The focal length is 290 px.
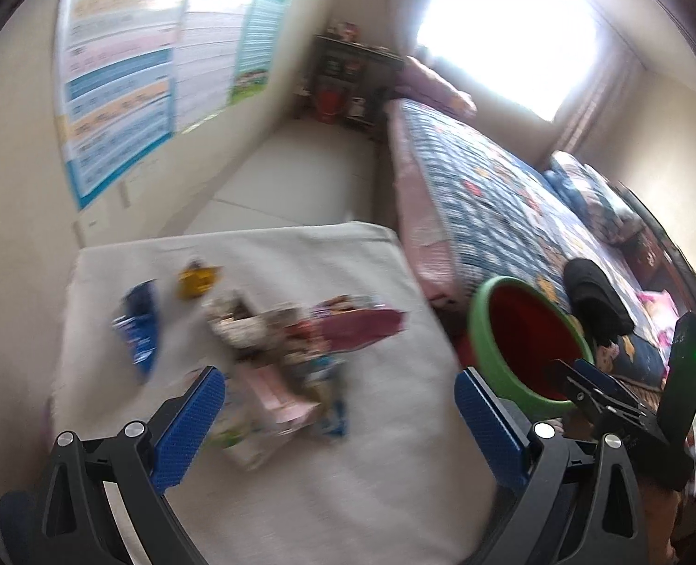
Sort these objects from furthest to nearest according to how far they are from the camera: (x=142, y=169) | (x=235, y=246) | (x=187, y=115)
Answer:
1. (x=187, y=115)
2. (x=142, y=169)
3. (x=235, y=246)

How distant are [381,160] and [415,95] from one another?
0.62m

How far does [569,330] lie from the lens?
0.40 meters

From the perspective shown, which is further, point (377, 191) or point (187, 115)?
point (377, 191)

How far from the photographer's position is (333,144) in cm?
179.6

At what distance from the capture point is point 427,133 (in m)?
1.03

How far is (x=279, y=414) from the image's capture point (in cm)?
20.9

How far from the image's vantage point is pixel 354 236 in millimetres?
485

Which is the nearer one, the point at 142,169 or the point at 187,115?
the point at 142,169

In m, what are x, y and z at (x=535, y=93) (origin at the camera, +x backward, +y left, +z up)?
(-1.772, -1.738, 1.761)

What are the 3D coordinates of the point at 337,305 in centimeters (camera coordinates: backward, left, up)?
(-33.9, 1.3, -2.7)

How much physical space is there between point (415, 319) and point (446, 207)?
1.025 feet

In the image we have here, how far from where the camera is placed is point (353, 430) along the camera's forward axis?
286 mm

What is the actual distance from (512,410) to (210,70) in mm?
1070

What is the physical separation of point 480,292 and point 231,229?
93.3cm

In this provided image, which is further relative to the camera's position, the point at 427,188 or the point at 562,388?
the point at 427,188

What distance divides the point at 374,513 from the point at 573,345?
1.376 ft

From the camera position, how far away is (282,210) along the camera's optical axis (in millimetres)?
1187

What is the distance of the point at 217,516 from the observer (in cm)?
18.1

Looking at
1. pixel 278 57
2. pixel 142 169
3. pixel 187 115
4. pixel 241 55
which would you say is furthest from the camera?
pixel 278 57

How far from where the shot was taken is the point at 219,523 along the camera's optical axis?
0.18 m

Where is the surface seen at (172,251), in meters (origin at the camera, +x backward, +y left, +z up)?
(-0.352, 0.250, 0.046)

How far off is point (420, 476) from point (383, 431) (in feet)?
0.24
